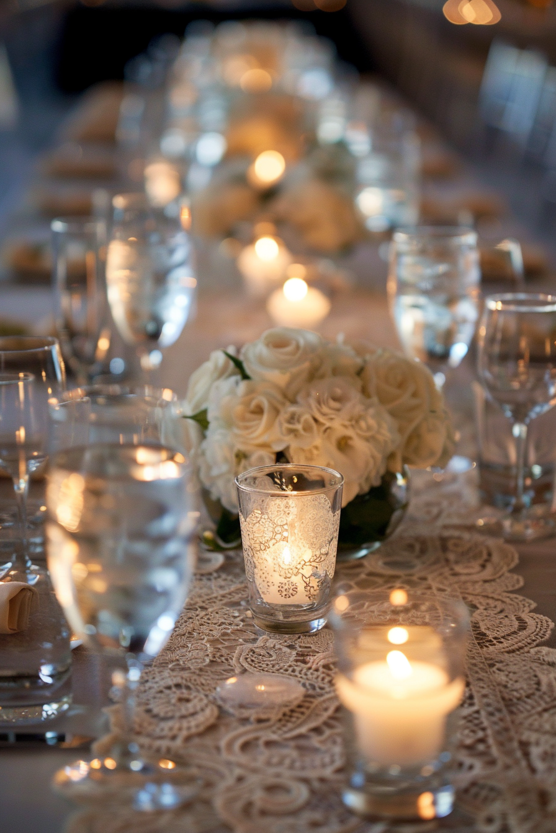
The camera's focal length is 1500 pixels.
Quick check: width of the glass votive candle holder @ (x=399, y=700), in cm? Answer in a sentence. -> The real width of the glass votive candle holder @ (x=399, y=700) is roughly 5.4 cm.
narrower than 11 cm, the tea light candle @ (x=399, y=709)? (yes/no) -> yes
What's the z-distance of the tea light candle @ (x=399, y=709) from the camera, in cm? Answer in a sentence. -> The camera is separated from the tea light candle @ (x=399, y=709) by 65.3 cm.
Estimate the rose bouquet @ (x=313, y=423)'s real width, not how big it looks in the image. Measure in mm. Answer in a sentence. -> In reality, the rose bouquet @ (x=313, y=423) is 165 mm wide.
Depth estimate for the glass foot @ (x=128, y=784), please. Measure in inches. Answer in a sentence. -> Along the camera's viewing axis, the glass foot @ (x=128, y=784) is 26.7 in out.
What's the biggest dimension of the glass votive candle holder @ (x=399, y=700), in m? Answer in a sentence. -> The overall length of the glass votive candle holder @ (x=399, y=700) works out to 0.104 m.
